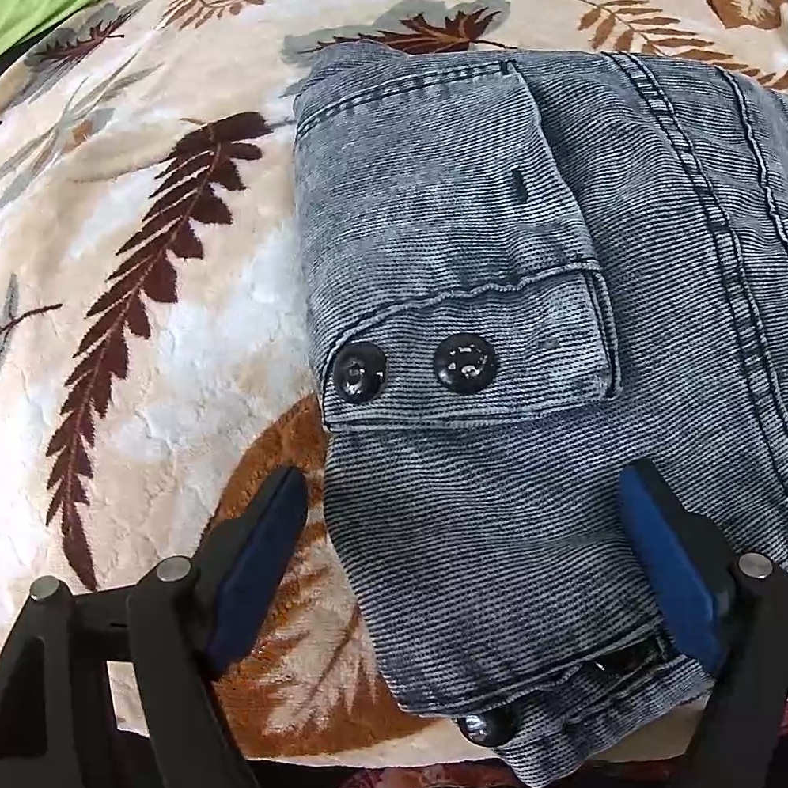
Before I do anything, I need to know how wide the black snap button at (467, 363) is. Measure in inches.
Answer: 0.6 inches.
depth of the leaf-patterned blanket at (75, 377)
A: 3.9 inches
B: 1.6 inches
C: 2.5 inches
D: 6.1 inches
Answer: D
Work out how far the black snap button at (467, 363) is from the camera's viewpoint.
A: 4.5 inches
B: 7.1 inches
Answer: A
